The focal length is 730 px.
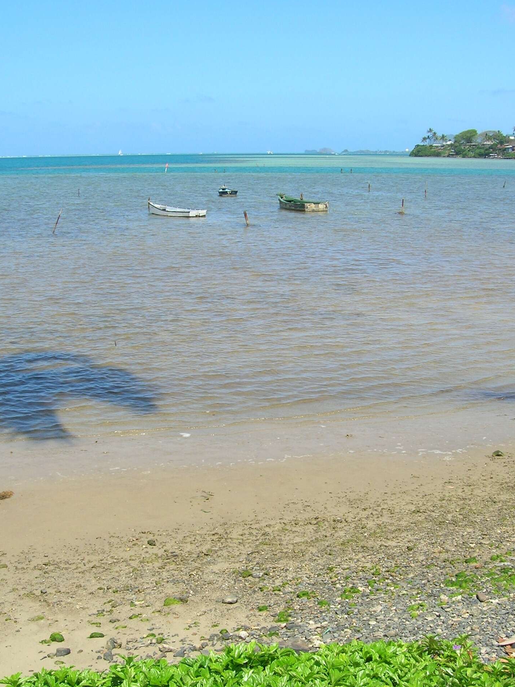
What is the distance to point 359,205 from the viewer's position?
70.5 m

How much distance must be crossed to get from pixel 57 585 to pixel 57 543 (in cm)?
107

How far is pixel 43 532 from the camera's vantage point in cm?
920

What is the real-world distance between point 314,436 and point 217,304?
12.4 m

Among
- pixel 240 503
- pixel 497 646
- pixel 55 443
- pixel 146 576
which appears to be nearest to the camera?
pixel 497 646

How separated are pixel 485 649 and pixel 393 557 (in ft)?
7.24

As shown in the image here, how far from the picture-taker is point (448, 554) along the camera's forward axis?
26.9ft

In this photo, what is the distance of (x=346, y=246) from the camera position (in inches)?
1578

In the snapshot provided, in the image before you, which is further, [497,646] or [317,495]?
[317,495]

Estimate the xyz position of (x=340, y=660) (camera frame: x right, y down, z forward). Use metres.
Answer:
(0.51, 1.97, 4.49)

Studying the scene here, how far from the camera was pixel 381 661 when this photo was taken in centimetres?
461

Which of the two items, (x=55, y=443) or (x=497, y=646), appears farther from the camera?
(x=55, y=443)

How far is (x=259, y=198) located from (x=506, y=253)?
46207 millimetres

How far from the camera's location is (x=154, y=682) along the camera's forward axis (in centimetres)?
435

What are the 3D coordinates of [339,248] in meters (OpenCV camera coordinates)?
(4.33, -4.99, 38.75)

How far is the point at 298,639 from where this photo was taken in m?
6.44

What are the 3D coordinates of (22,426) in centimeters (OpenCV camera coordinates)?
(-419, 148, 1293)

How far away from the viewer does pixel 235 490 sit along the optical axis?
10.3m

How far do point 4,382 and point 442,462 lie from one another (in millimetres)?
9237

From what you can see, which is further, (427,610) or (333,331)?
(333,331)

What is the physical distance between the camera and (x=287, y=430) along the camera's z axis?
1285 centimetres

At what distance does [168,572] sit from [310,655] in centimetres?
366

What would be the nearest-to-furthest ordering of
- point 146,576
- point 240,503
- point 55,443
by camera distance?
point 146,576 < point 240,503 < point 55,443
